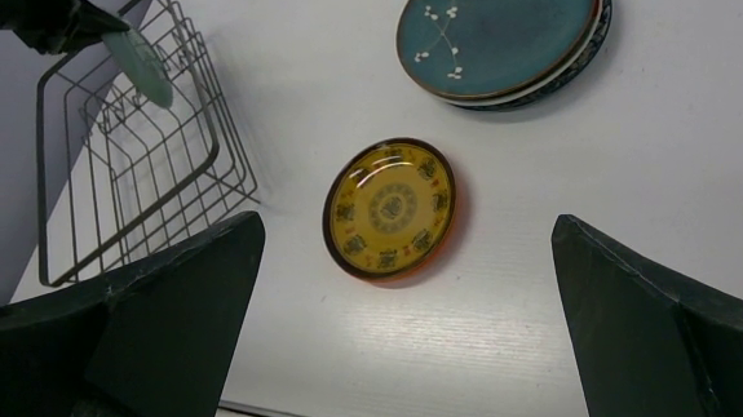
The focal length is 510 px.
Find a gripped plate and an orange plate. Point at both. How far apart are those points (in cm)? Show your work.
Gripped plate: at (140, 67), depth ≈ 61.9 cm
Orange plate: at (390, 209), depth ≈ 52.2 cm
Offset across the image ≈ 35.6 cm
Depth offset = 61.9 − 52.2 = 9.7 cm
Total distance = √(offset across the image² + depth offset²) = √(35.6² + 9.7²) = 36.9 cm
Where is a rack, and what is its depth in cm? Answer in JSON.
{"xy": [144, 178], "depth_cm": 72.7}
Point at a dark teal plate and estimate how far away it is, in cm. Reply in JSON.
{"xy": [498, 14], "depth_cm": 55.2}
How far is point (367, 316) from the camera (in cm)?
48.5
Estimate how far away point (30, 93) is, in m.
0.823
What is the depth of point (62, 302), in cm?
8.0
